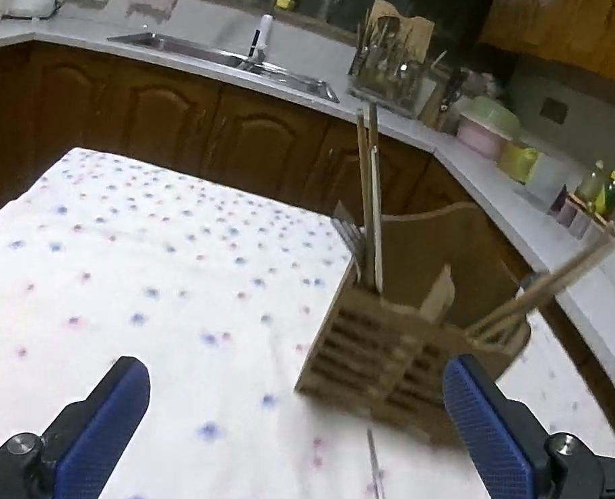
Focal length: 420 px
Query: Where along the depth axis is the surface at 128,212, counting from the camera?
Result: 45.7 cm from the camera.
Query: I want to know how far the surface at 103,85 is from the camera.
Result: 113.9 cm from the camera.
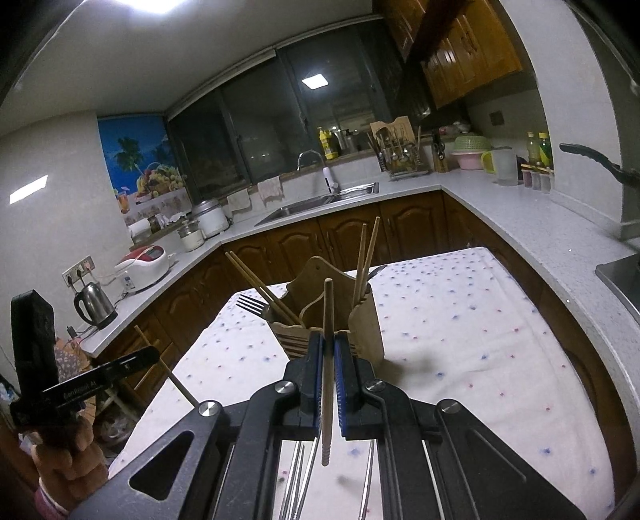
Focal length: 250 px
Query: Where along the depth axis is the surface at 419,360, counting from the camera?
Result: 34.2 cm from the camera.
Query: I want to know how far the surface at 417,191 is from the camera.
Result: 117.2 cm from the camera.
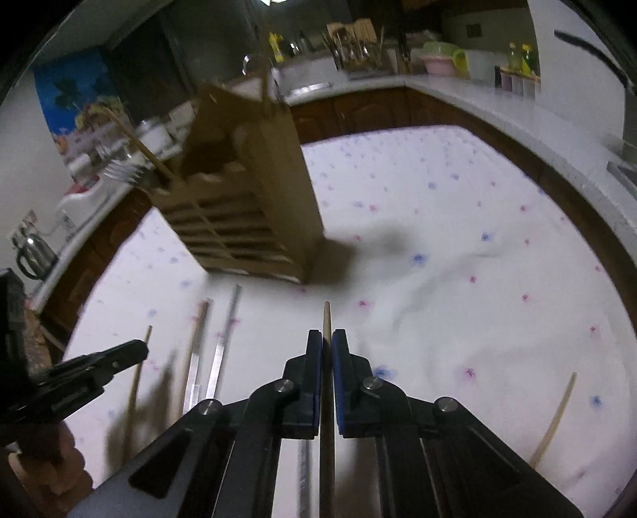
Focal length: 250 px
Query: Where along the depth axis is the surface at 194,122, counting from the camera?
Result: 18.1 cm from the camera.
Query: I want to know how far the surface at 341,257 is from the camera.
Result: 22.4 cm from the camera.
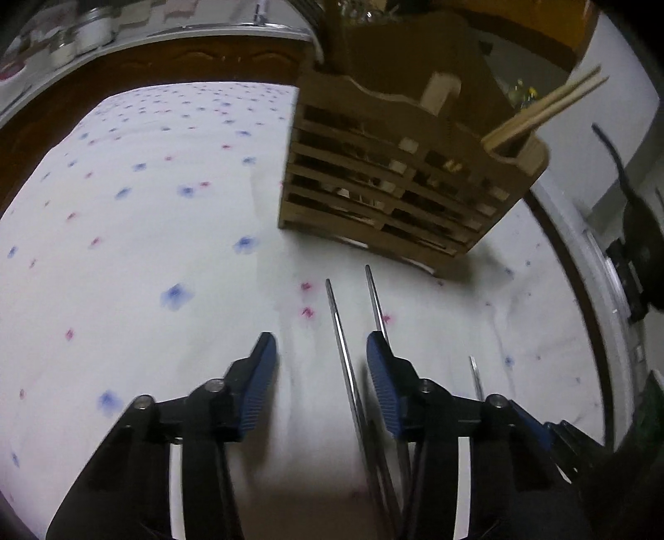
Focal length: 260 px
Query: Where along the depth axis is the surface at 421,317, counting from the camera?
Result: 17.1 cm from the camera.
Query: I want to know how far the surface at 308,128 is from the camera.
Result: 11.8 cm from the camera.
